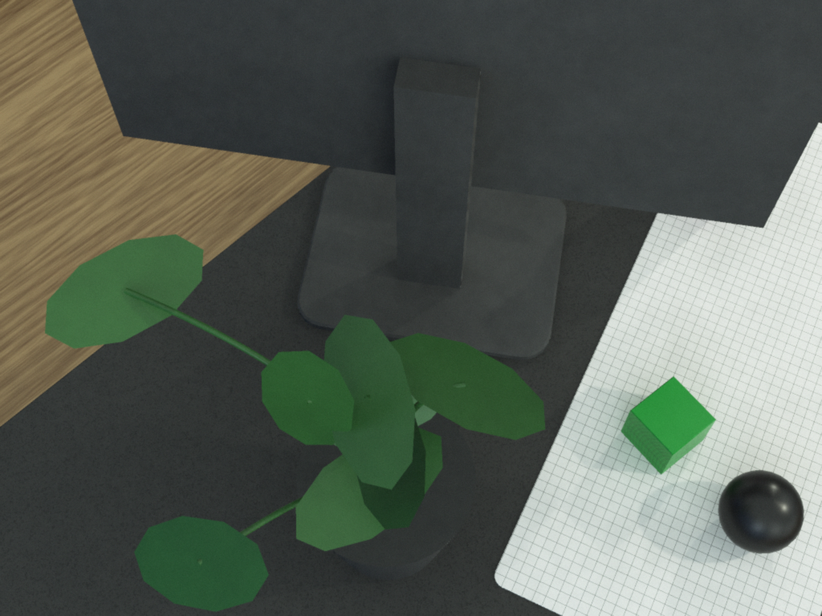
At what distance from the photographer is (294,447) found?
960 millimetres

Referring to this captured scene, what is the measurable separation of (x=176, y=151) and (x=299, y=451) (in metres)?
1.028

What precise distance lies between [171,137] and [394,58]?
0.226 m

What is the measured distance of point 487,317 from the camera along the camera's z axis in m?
1.003

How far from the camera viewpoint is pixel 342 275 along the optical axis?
3.350 feet

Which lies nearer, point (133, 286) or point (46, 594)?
point (133, 286)

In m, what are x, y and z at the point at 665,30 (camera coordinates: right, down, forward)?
(0.157, -0.172, 0.725)

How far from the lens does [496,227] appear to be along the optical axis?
104.3 cm

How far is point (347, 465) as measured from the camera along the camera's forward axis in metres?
0.732

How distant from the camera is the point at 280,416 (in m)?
0.681

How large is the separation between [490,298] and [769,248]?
0.256 metres

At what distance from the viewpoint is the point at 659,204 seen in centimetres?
89.6

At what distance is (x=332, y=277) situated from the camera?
1.020m

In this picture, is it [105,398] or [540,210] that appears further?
[540,210]

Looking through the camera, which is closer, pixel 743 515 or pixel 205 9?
pixel 205 9

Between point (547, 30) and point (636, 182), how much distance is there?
0.576 ft

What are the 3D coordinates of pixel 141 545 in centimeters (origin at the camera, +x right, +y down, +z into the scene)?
(-17.1, 15.0, 74.4)
